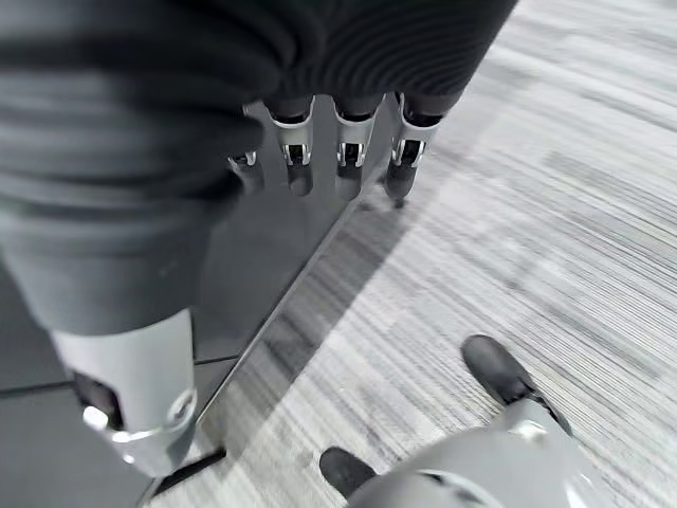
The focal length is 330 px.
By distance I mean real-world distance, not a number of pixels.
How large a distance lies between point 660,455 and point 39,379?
2.415ft

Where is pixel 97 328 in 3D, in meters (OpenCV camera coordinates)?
(-0.043, 0.011, 0.064)

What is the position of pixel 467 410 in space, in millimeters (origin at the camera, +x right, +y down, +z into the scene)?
(239, 232, 556)

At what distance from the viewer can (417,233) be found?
2.139ft

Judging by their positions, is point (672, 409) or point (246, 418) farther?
point (246, 418)

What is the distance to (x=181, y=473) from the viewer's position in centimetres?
65.2

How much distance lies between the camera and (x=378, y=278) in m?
0.66

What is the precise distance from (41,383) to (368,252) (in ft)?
1.77

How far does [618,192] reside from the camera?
0.54 m

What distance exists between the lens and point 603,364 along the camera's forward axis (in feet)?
1.64

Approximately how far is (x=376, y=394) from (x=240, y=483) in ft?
1.15

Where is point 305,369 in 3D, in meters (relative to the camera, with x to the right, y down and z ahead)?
(-0.035, 0.205, 0.687)

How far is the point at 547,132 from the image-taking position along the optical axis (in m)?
0.60

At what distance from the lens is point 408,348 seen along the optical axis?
612 millimetres

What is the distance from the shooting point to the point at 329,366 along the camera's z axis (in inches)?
26.25

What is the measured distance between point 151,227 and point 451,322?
1.974 feet

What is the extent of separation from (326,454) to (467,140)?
655 mm

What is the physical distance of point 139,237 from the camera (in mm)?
60

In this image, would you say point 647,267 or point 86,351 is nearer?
point 86,351

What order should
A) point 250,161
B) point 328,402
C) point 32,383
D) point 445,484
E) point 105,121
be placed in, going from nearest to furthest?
point 105,121
point 250,161
point 445,484
point 32,383
point 328,402

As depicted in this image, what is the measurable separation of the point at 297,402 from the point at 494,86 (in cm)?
73.9

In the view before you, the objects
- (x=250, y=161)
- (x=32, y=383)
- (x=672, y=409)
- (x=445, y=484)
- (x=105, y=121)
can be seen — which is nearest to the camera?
(x=105, y=121)

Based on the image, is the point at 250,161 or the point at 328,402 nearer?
the point at 250,161
